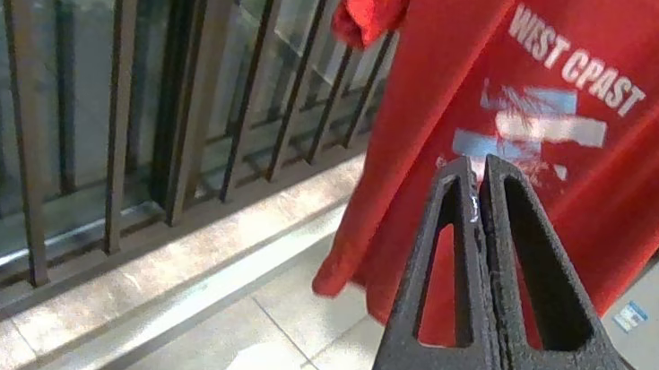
### What distance separates the point at <593, 91> from the camera? Tell me briefly.
The depth is 46.5 cm.

### For this image, is the point at <279, 245> less than 200 cm away from the camera?
yep

### Judging by depth only, is the point at <48, 297> nearer to the viewer than the point at <274, 197>?
yep

### distance camera the point at <226, 36>
Tell me briefly.
Approximately 100.5 cm.

